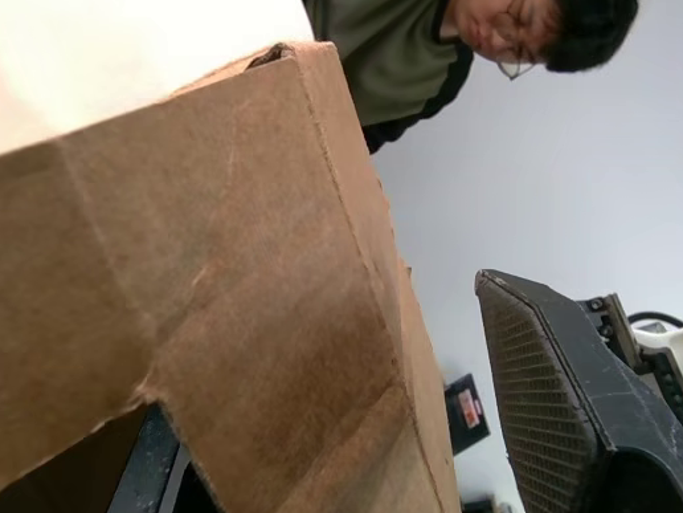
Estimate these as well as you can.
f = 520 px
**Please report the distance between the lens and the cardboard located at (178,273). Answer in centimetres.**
Somewhere near 6.2 cm.

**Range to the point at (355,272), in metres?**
It's roughly 0.079 m from the lens.

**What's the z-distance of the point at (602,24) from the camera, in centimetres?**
Estimated at 78.4 cm.

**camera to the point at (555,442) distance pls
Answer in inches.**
I'd say 2.6 in.

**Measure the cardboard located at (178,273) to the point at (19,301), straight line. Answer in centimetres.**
My estimate is 1.7 cm.

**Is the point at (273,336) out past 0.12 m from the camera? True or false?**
False.

